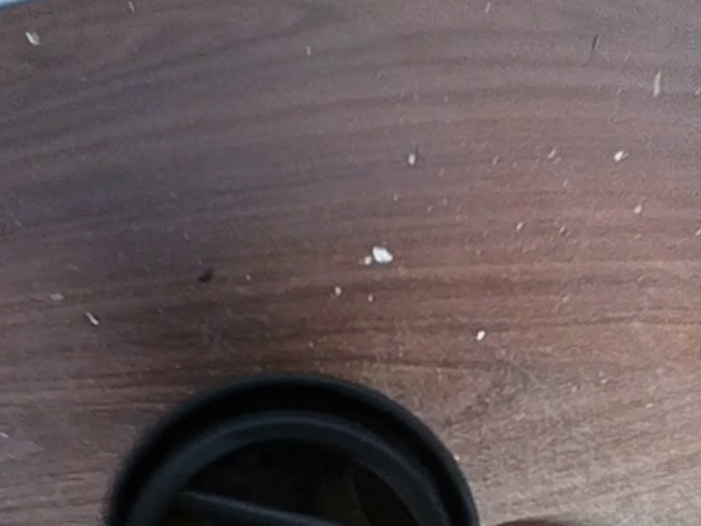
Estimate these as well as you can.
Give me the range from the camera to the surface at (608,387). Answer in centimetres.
Somewhere near 24.5 centimetres.

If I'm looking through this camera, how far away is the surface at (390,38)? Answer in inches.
Roughly 10.8 inches.

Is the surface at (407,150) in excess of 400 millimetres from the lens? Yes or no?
No

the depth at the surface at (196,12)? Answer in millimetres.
Estimated at 269 millimetres.

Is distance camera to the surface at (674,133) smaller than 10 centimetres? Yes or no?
No

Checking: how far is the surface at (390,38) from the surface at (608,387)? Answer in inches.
Estimated: 7.8 inches.

